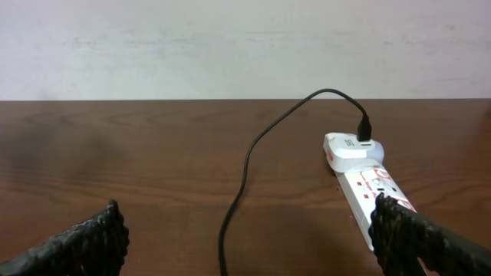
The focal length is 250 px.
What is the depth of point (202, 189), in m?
0.347
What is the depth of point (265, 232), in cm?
28.4
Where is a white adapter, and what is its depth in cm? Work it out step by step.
Location: (355, 157)
Opposite edges: (344, 195), (387, 173)
Span in pixels = √((387 − 344)² + (195 − 173)²) = 48 px
True span ≈ 6.3 cm
Depth = focal length × true span / span in pixels = 250 × 6.3 / 48 = 32.8 cm
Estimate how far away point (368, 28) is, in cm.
52.3
